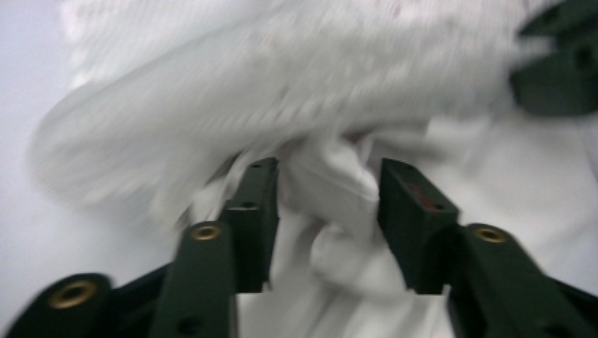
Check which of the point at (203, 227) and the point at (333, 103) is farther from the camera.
point at (333, 103)

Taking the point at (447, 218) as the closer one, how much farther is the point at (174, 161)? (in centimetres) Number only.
5.2

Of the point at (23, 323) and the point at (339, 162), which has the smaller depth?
point at (23, 323)

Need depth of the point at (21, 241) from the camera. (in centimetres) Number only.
15.7

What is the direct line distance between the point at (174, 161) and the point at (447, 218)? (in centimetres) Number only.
9.8

